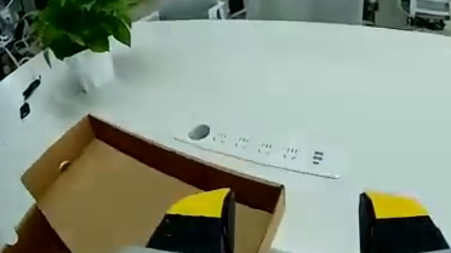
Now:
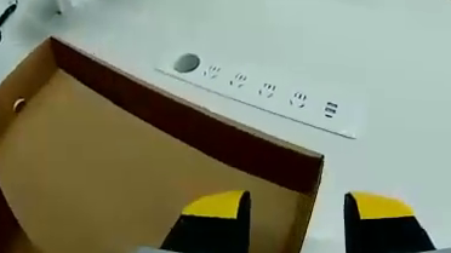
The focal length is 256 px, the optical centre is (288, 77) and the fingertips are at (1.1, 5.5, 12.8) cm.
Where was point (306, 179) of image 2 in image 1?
[271, 204]
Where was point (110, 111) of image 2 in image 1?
[138, 169]
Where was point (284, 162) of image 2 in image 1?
[261, 191]
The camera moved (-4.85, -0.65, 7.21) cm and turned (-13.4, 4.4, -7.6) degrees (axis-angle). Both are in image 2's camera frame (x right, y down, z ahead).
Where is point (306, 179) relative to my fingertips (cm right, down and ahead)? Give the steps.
Match in image 1: (271, 204)
Lens distortion: large, but it has little effect on this depth
Corrected for the turn = (271, 204) rotated by (13.4, -4.4, 7.6) degrees = (242, 133)
Disparity in x = 242 - 306 = -64 px
Pixels from centre = 242 - 288 = -46 px
Depth = (focal length * move right - pixels from centre * move ahead) / disparity = (256 * (-4.85) - (-46) * 7.21) / (-64) = (-1241.6 - (-331.66)) / (-64) = -909.94 / (-64) = 14.2 cm
Right of the camera ~ 1.0 cm
Down from the camera ~ 6.0 cm
Offset = (right, down, depth) - fingertips = (1.0, 6.0, 14.2) - (1.1, 5.5, 12.8) = (-0.1, 0.5, 1.4) cm
Is that point where the fingertips would close? maybe
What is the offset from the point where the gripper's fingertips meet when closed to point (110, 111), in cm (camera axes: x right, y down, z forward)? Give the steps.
Match in image 1: (138, 169)
Lens distortion: too large to triangulate
Depth ~ 17.8 cm
Right of the camera ~ -15.1 cm
Down from the camera ~ 2.9 cm
Offset = (right, down, depth) - fingertips = (-15.1, 2.9, 17.8) - (1.1, 5.5, 12.8) = (-16.2, -2.6, 5.0) cm
Is that point where the fingertips would close? no
